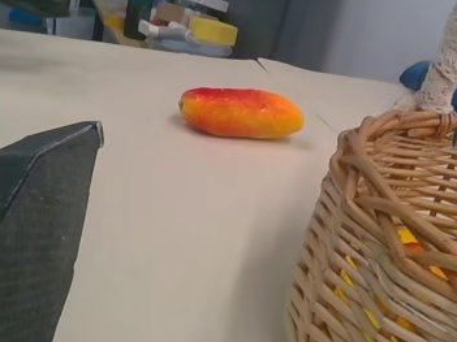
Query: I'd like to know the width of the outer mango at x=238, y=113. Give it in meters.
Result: Roughly 0.041 meters.
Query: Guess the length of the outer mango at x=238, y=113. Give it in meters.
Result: Best guess, 0.112 meters.
